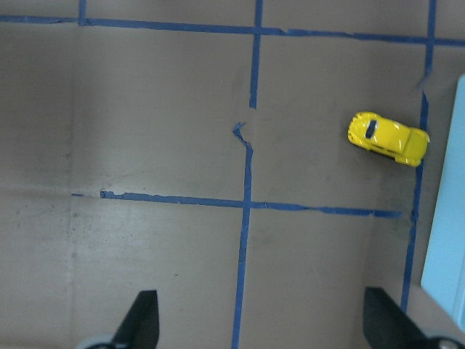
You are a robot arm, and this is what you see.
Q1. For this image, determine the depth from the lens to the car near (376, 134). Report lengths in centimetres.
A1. About 43.5 centimetres

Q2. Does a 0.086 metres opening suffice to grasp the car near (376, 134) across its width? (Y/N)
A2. Y

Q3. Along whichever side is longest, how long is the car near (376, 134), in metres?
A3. About 0.104 metres

